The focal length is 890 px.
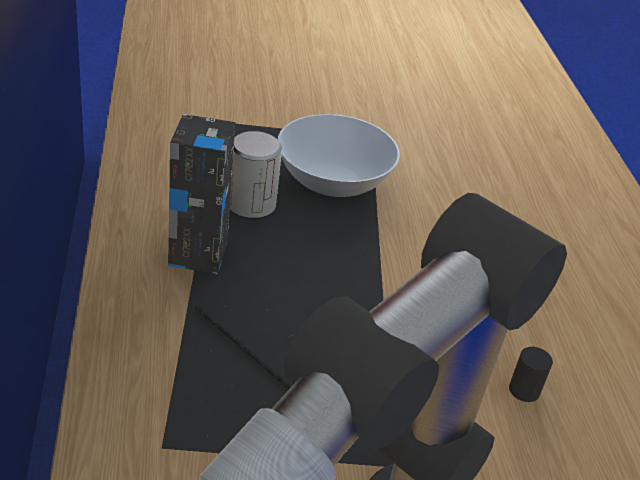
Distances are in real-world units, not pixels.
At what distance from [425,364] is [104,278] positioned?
65.0 centimetres

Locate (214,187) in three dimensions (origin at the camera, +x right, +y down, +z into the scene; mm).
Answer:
(-133, -66, 1127)

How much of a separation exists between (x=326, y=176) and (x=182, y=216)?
1.085 feet

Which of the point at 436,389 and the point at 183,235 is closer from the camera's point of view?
the point at 436,389

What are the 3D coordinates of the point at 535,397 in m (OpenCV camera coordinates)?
(0.264, 0.193, 1.096)

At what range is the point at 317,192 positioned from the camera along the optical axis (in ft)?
4.479

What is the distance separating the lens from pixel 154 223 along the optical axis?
1.286 meters

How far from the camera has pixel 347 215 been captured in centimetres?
135.5

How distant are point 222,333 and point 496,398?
0.349 m

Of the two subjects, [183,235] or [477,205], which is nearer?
[477,205]

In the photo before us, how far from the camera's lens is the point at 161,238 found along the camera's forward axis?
1.261 metres

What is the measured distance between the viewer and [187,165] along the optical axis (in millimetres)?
1111

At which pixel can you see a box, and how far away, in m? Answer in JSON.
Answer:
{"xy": [200, 192], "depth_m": 1.134}

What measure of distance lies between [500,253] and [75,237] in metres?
1.729

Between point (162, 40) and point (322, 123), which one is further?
point (162, 40)

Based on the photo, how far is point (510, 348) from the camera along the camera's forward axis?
1169 millimetres

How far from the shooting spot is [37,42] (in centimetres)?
166.6

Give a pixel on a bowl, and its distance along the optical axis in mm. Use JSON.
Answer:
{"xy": [337, 154], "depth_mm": 1463}

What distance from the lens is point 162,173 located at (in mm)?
1384
